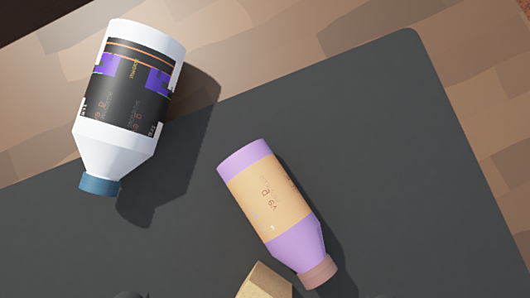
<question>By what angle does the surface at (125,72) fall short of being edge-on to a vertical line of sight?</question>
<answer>78°.</answer>
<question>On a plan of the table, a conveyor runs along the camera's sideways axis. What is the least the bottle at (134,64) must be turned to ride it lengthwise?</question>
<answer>73°.</answer>
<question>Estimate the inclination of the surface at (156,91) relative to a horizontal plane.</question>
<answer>61°.</answer>
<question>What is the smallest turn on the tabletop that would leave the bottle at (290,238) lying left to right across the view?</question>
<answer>56°.</answer>
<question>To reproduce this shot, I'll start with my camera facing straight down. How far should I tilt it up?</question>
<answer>7°.</answer>
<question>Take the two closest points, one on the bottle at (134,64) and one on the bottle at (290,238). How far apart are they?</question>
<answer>5.6 cm.</answer>
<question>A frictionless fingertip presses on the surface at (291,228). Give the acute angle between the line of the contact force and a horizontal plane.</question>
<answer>81°.</answer>
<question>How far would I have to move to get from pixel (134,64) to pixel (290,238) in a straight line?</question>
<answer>17.7 cm.</answer>
